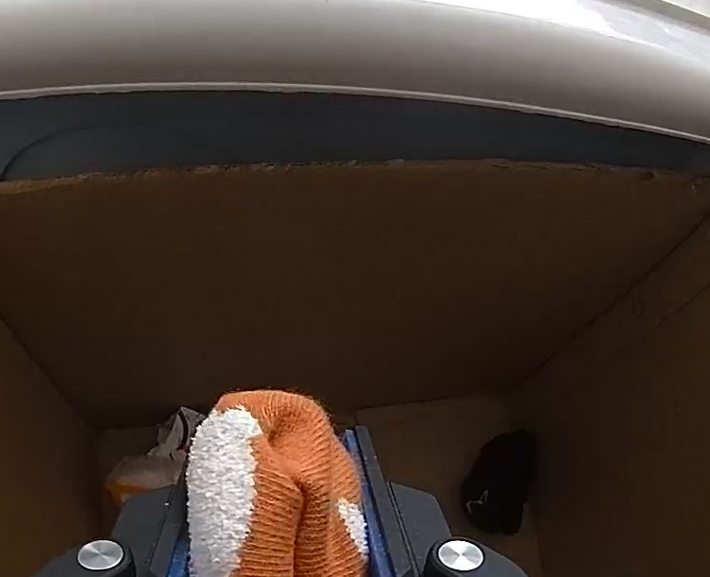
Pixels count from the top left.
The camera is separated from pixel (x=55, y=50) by 13.6 cm.
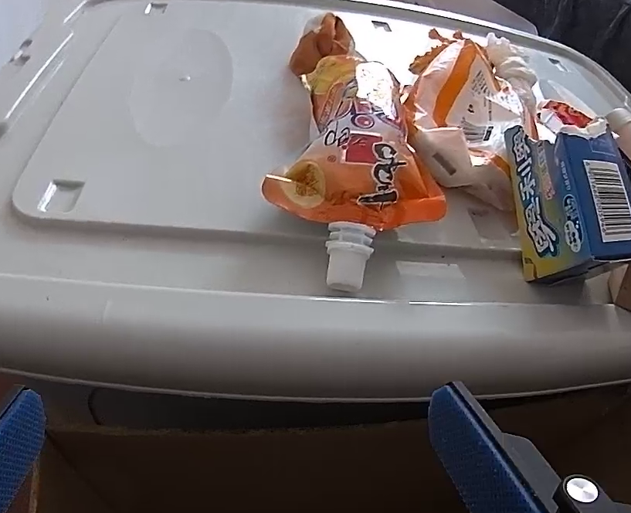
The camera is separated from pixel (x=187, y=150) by 25.4 cm.
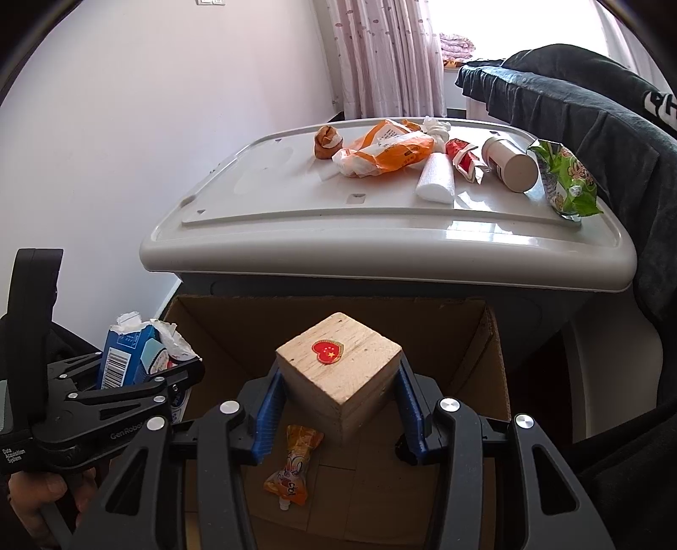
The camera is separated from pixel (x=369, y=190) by 26.3 cm.
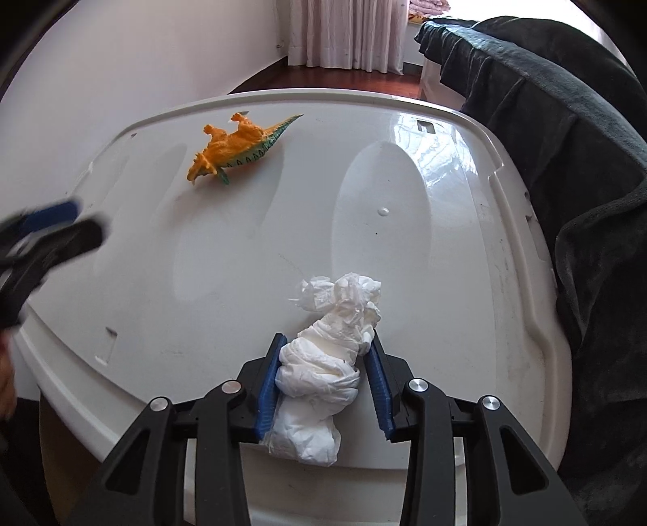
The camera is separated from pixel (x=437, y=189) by 17.9 cm.
